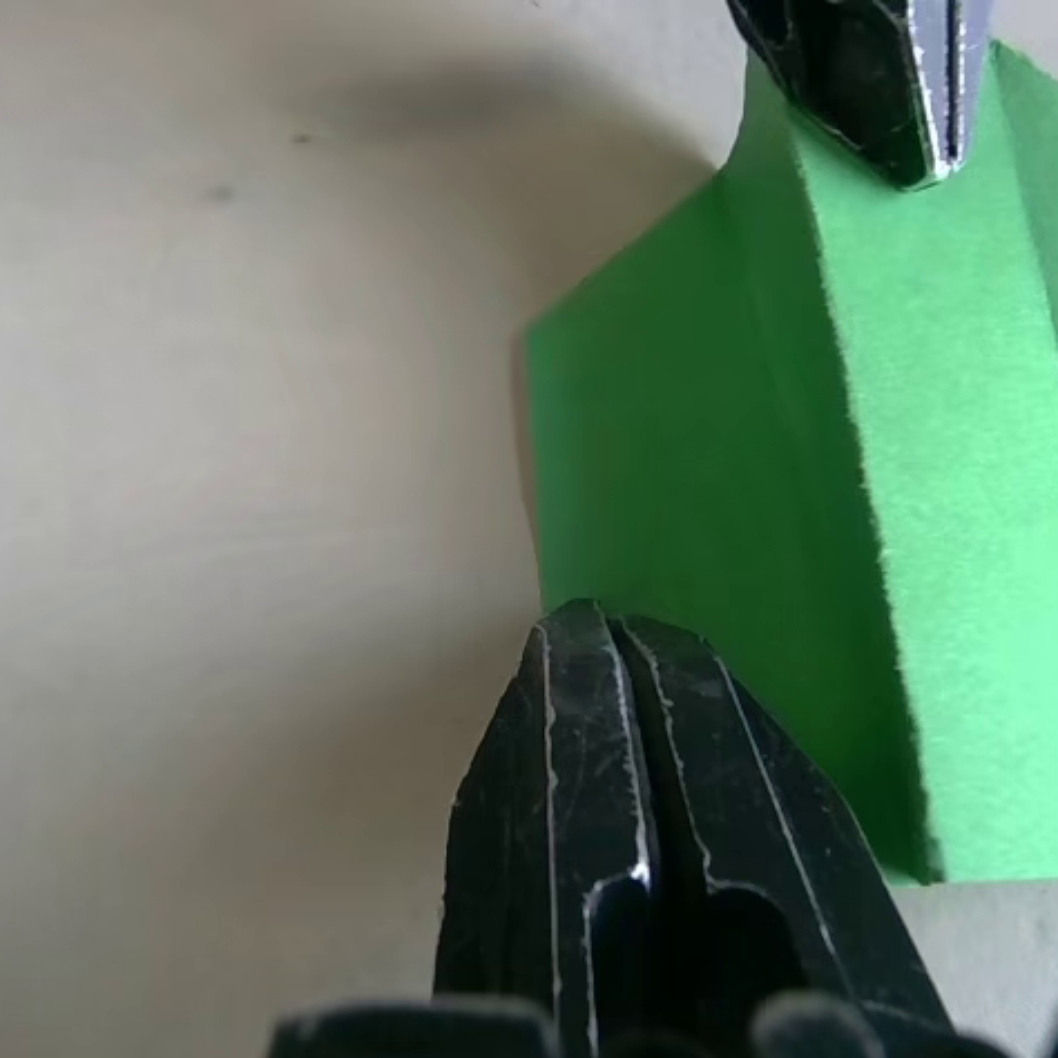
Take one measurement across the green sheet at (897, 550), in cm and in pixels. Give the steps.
True size ≈ 7.7 cm
Edges: (897, 193), (897, 869)
Apparent size = 869 - 193 = 676 px
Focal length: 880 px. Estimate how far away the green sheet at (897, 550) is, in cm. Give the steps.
Depth = focal length × true size / apparent size = 880 × 7.7 / 676 = 10.0 cm
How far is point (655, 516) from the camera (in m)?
0.110
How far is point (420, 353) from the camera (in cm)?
11.7
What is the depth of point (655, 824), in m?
0.063
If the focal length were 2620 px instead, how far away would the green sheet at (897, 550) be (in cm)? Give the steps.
Depth = focal length × true size / apparent size = 2620 × 7.7 / 676 = 29.8 cm
